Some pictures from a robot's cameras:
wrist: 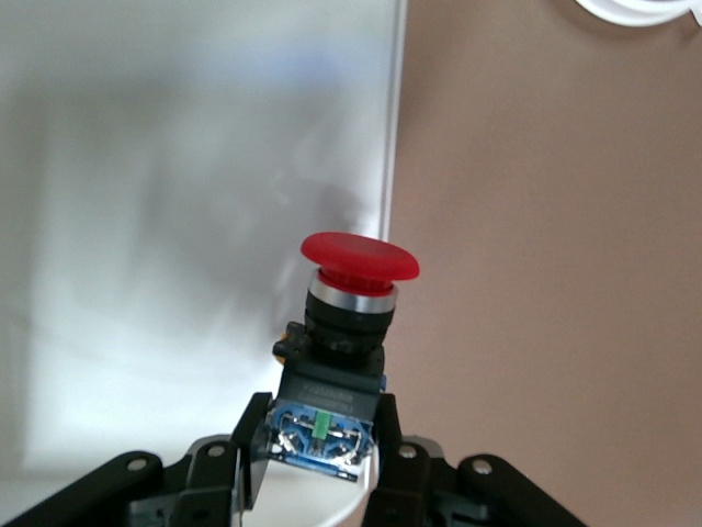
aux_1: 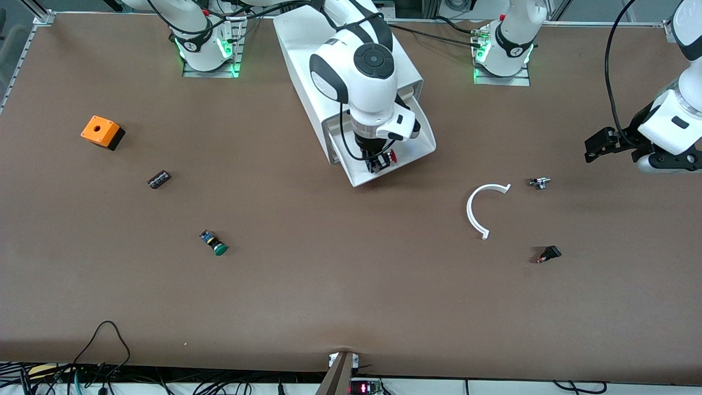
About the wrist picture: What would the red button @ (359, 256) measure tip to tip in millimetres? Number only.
38
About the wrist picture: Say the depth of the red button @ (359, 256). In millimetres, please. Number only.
134
